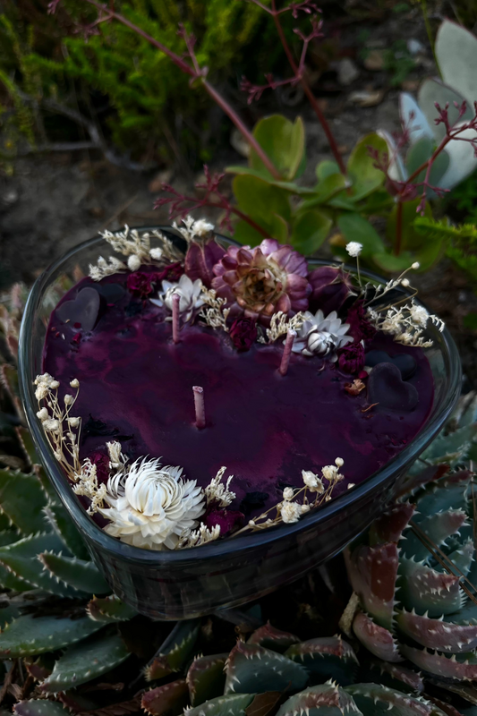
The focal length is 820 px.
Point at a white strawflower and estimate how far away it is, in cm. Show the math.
Location: (152, 506)
Endpoints: (99, 509), (203, 502)
Apparent size = √((203 - 99)² + (509 - 502)²) = 104 px
Real size ≈ 4.0 cm
Depth = focal length × real size / apparent size = 820 × 4.0 / 104 = 31.5 cm
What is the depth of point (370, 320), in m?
0.383
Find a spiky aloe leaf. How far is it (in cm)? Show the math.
Location: (86, 662)
Endpoints: (40, 688), (123, 641)
Apparent size = √((123 - 40)² + (688 - 641)²) = 95 px
Real size ≈ 4.3 cm
Depth = focal length × real size / apparent size = 820 × 4.3 / 95 = 37.1 cm
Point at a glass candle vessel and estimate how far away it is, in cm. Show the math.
Location: (226, 556)
Endpoints: (29, 423), (359, 531)
Apparent size = √((359 - 29)² + (531 - 423)²) = 347 px
Real size ≈ 13.9 cm
Depth = focal length × real size / apparent size = 820 × 13.9 / 347 = 32.8 cm
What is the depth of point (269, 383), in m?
0.363
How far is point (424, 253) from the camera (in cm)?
51.4
